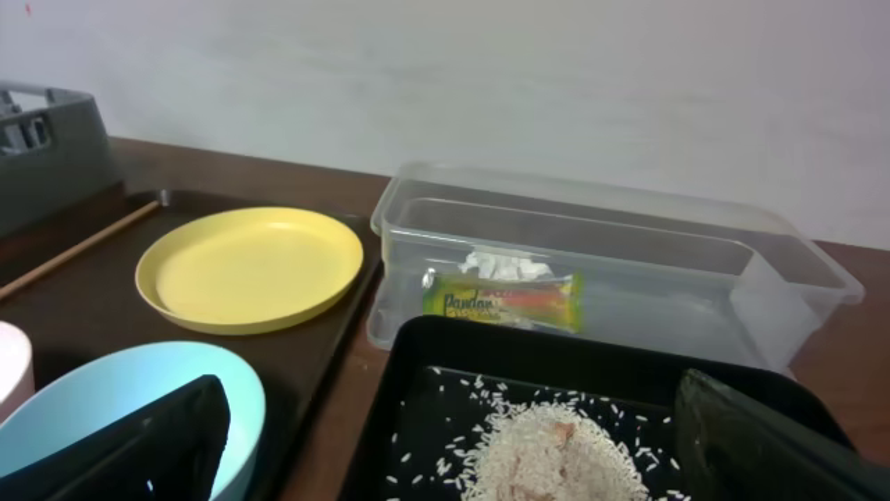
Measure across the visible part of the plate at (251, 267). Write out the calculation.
Physical span ~ 17.9 cm
Opposite edges: (135, 271), (359, 271)
Span in pixels = 359 - 135 = 224 px
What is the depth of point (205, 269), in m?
0.395
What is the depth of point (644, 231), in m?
0.393
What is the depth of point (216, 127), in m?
0.637
